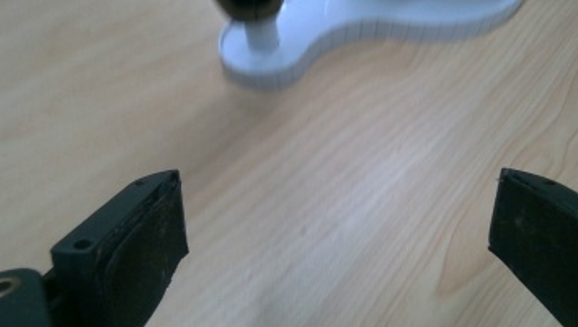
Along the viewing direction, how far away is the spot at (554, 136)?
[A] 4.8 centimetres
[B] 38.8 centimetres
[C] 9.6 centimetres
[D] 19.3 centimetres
D
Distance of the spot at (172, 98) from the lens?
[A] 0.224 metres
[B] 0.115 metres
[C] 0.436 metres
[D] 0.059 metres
A
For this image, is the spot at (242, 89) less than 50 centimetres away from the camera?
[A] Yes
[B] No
A
